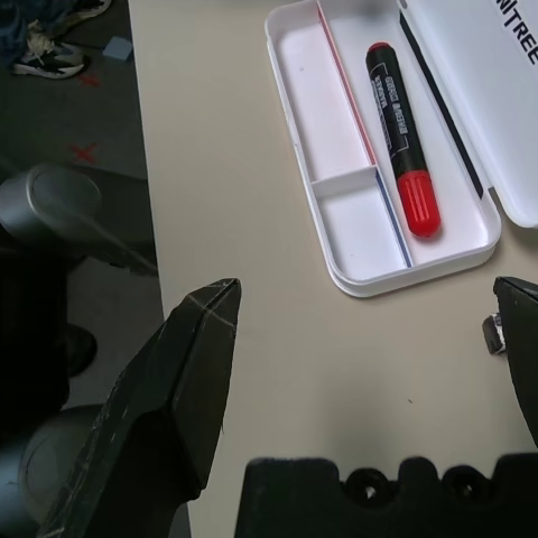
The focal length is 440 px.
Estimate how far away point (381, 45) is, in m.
0.252
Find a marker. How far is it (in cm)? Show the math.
Position in the image: (414, 182)
Endpoints: (387, 144), (417, 136)
Size in pixels = √((417 - 387)² + (144 - 136)²) = 31 px
Physical size ≈ 1.6 cm
Depth = focal length · physical size / size in pixels = 440 · 1.6 / 31 = 22.7 cm
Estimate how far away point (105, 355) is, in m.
1.007
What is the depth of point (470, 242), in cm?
21.6
